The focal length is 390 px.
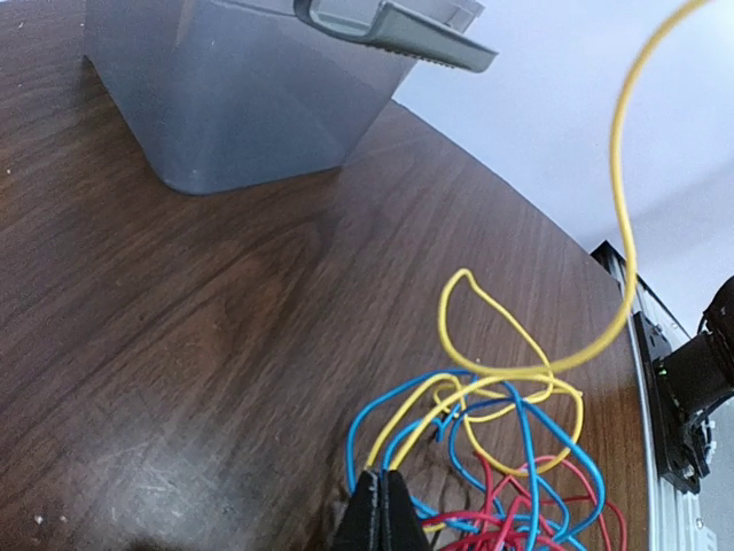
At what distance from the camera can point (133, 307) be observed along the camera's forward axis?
0.12 metres

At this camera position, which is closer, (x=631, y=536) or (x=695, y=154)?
(x=631, y=536)

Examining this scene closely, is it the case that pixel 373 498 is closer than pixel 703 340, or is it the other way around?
pixel 373 498

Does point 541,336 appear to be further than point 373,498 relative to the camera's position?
Yes

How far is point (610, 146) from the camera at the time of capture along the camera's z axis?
36.5 cm

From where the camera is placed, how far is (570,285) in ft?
1.02

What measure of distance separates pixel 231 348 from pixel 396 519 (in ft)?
0.29

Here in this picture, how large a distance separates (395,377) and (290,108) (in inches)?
4.94

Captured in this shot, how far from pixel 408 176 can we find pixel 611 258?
0.33 metres

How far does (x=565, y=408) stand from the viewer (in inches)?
8.01

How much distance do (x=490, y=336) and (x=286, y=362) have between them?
4.68 inches

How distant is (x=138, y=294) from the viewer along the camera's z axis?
0.12m

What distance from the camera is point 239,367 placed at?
12.9cm

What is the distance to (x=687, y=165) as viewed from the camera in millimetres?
343

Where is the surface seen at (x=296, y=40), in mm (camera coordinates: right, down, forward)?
(-29, -90, 119)

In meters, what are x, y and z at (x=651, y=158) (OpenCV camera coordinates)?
(0.326, -0.152, 0.360)

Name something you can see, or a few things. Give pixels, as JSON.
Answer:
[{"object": "yellow cable", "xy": [617, 184]}]

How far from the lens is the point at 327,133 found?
0.20m
